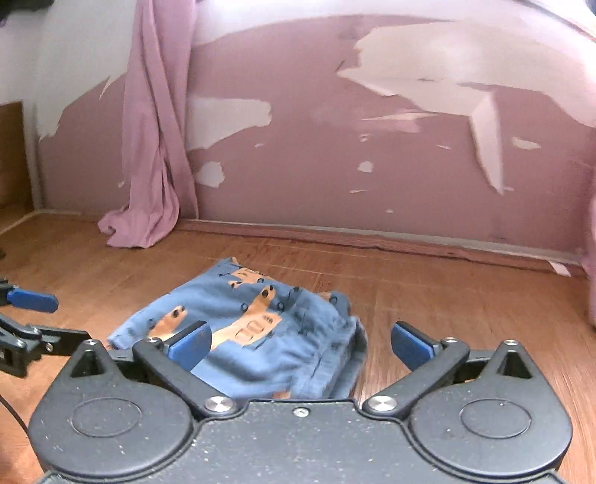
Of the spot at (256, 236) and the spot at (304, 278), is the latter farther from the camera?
No.
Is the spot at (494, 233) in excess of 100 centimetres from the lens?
No.
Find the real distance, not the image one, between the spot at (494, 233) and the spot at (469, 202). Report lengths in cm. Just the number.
9
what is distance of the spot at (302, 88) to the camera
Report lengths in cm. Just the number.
47
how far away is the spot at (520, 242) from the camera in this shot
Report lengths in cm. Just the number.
46
